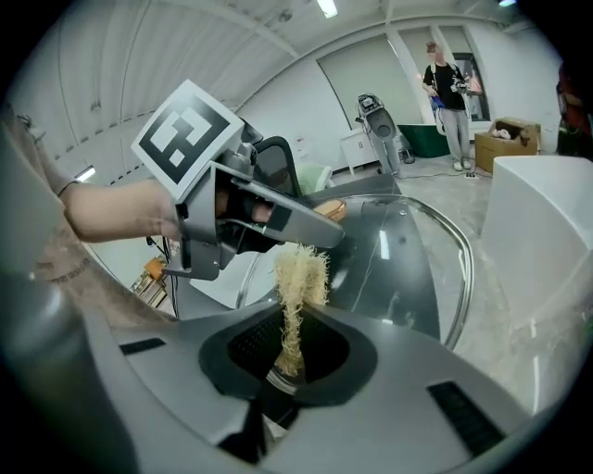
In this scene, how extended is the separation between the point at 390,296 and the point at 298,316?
8.7 cm

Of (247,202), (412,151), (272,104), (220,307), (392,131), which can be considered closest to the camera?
(247,202)

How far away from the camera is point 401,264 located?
0.124m

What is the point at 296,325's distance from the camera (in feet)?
0.299

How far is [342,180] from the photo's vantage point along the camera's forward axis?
2.535 meters

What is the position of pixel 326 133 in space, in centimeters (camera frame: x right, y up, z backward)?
(66.8, 213.8, -260.1)

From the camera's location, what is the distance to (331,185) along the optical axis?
3.266 ft

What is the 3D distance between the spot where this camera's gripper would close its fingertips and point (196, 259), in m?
0.090

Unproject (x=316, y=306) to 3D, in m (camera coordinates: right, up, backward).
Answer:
(0.014, -0.050, -0.087)

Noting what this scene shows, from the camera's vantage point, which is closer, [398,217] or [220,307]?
[398,217]

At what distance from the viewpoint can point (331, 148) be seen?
2.760 m

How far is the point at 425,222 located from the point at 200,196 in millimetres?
239

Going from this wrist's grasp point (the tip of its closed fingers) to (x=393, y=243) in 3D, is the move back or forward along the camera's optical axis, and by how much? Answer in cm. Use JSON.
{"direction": "forward", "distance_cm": 4.3}

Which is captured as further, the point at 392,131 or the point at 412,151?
the point at 412,151

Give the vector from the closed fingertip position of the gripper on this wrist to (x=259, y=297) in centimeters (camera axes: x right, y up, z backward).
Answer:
(-4.6, -4.3, -8.7)

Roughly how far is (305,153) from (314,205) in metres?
3.190

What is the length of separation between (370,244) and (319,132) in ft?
10.934

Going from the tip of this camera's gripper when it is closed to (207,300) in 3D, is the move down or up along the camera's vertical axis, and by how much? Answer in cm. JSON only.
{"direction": "down", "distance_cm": 9.8}

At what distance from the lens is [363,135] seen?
6.774 feet

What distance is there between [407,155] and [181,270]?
10.184 ft

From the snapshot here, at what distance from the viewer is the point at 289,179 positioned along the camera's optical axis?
0.711 metres

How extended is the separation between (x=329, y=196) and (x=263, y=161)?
1.369 feet

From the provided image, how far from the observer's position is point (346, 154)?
2389 millimetres

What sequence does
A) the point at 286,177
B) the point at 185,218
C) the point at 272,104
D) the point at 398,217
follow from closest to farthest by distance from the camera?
the point at 185,218 → the point at 398,217 → the point at 286,177 → the point at 272,104

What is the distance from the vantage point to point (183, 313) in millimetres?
266

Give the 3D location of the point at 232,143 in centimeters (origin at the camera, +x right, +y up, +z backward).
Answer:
(-4.5, 6.4, -8.4)

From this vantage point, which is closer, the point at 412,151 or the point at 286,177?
the point at 286,177
